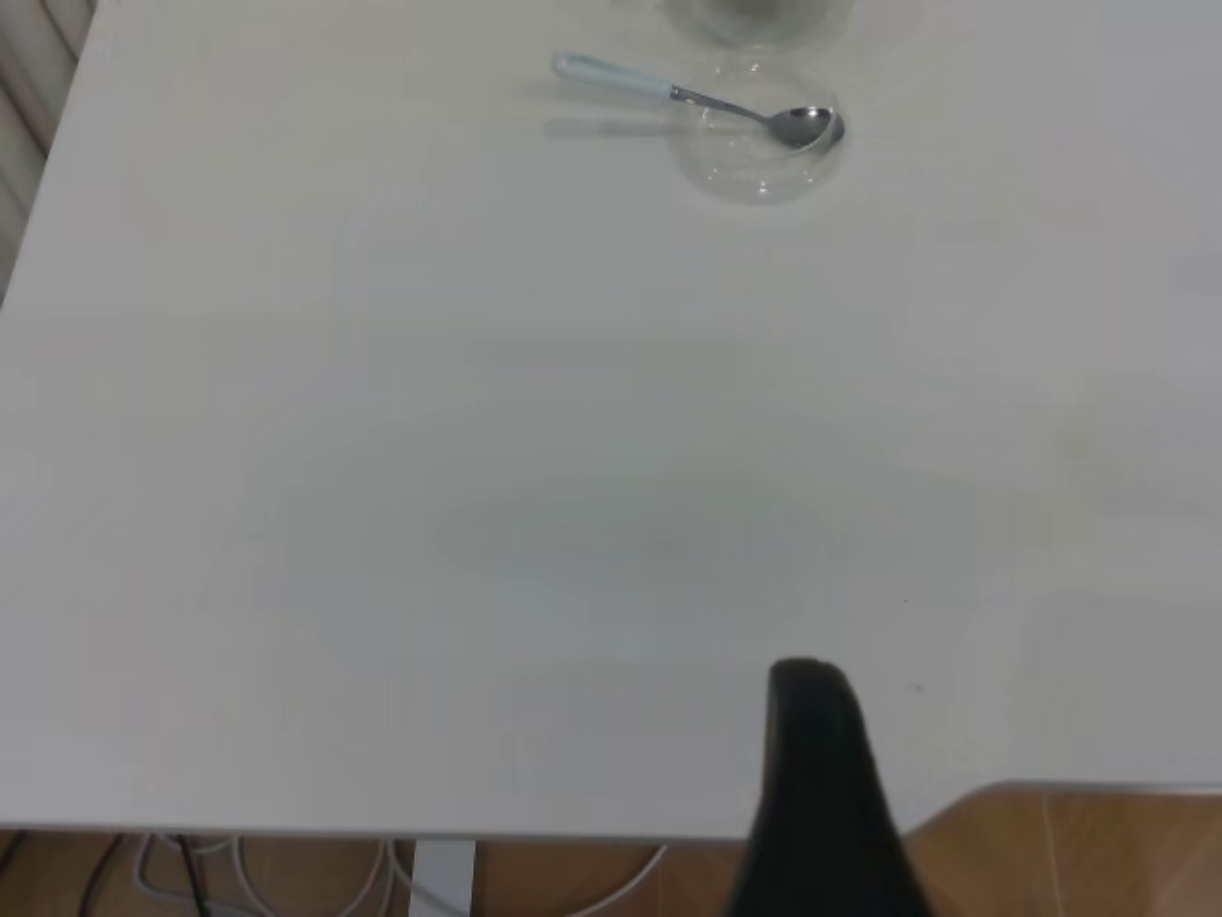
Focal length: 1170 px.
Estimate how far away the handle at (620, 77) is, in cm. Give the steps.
Real size: about 6.2 cm
Endpoints: (552, 61), (670, 90)
Apparent size = sqrt((670 - 552)^2 + (90 - 61)^2) = 122 px
Distance from the camera = focal length * real size / apparent size = 1170 * 6.2 / 122 = 59.5 cm
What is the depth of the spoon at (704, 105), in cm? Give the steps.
Real size: about 14.8 cm
Endpoints: (557, 73), (842, 135)
Apparent size = sqrt((842 - 557)^2 + (135 - 73)^2) = 292 px
Distance from the camera = focal length * real size / apparent size = 1170 * 14.8 / 292 = 59.3 cm
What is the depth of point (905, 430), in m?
0.511
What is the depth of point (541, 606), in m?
0.478
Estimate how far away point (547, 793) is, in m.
0.445
